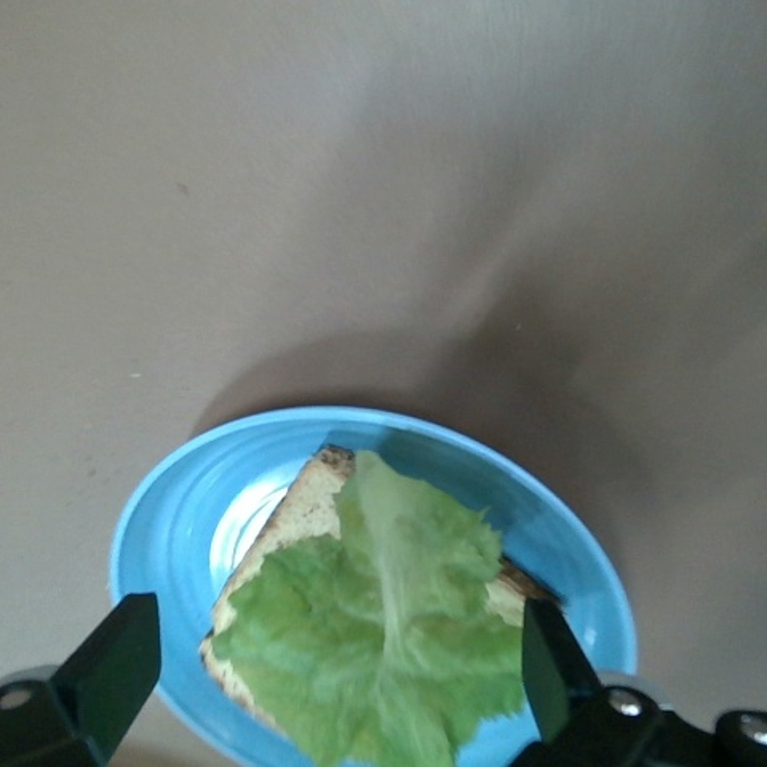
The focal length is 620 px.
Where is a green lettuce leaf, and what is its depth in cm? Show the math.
Pixel: (363, 638)
Opposite edges: (293, 545), (487, 717)
Span in pixels = √((487 - 293)² + (717 - 545)²) = 259 px
Physical span ≈ 8.2 cm
Distance from the camera = focal length · physical span / span in pixels = 620 · 8.2 / 259 = 19.6 cm
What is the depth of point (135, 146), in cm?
20.0
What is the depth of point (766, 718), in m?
0.097
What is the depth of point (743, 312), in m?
0.184
